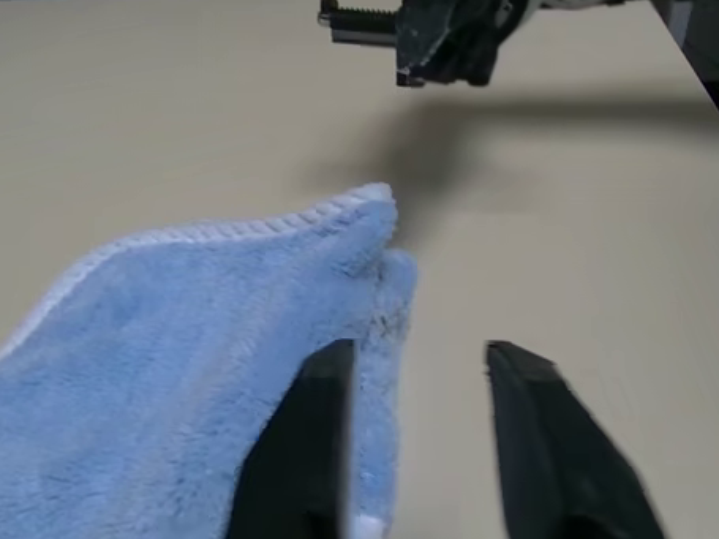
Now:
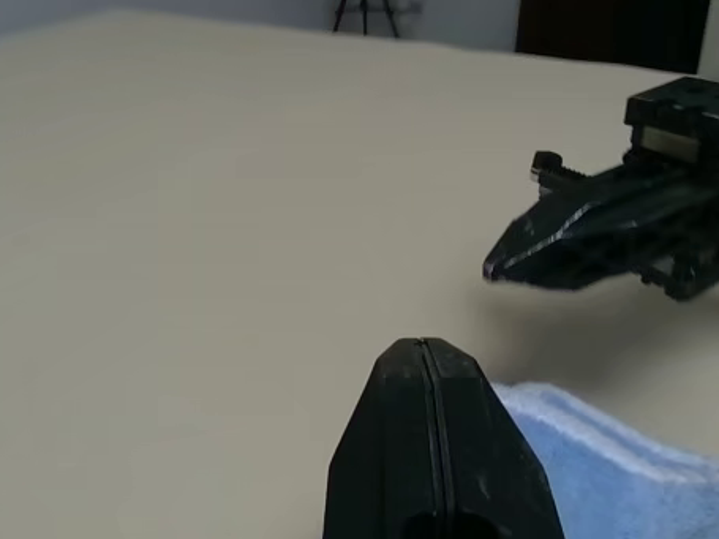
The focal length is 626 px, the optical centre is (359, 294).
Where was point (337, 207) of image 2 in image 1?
[55, 162]
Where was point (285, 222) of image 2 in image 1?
[0, 187]
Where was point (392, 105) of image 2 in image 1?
[108, 55]
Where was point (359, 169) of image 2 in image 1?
[76, 122]
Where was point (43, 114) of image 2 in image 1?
out of view
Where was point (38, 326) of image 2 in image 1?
out of view
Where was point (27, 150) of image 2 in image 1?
out of view
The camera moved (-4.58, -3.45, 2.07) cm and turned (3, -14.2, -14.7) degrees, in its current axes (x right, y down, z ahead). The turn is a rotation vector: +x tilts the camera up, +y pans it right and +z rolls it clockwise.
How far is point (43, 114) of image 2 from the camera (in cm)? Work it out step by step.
Same point in image 1: out of view, so can't triangulate
Depth ~ 50.4 cm
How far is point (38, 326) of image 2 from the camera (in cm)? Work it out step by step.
Same point in image 1: out of view, so can't triangulate
Depth ~ 29.0 cm
